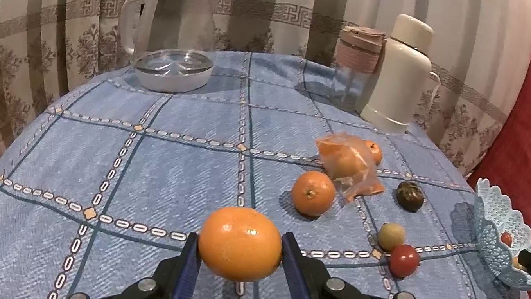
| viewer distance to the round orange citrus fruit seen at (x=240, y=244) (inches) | 4.0 |
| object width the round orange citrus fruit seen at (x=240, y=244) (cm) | 4.0 |
